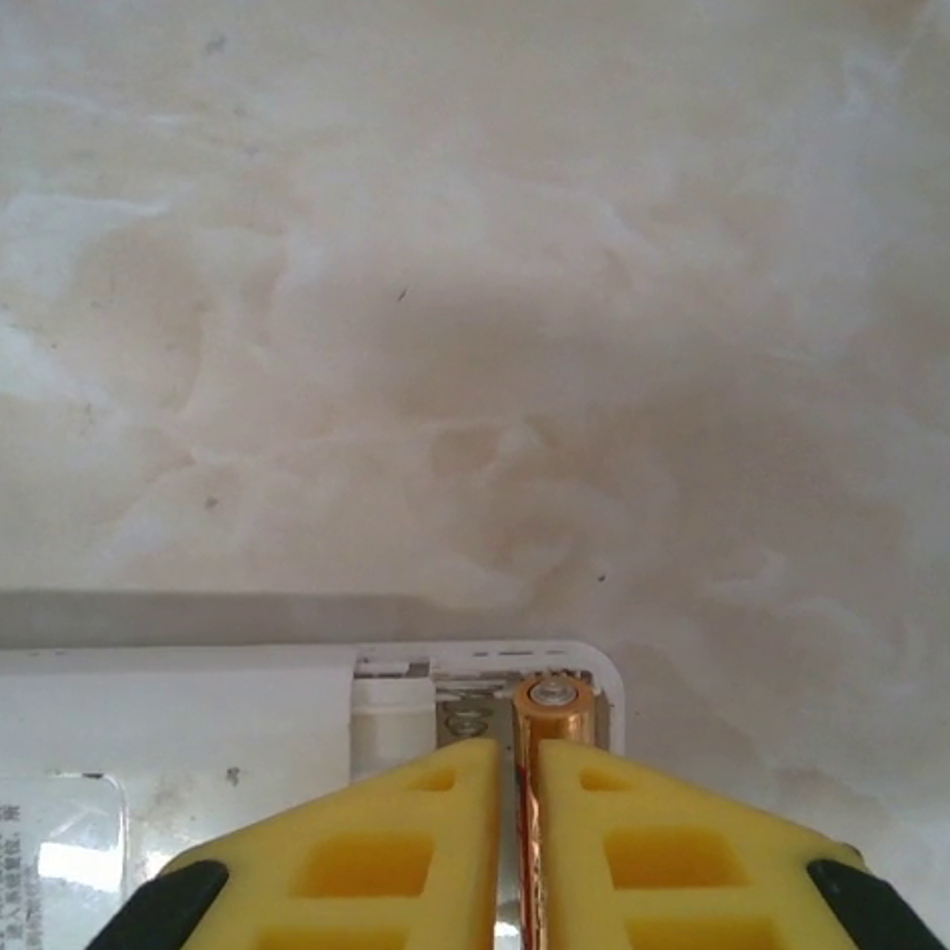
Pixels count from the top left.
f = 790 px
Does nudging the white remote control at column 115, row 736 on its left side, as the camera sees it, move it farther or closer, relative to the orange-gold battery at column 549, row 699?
closer
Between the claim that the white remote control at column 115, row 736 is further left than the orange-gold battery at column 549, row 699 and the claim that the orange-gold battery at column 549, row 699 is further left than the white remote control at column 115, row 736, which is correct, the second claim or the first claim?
the first claim
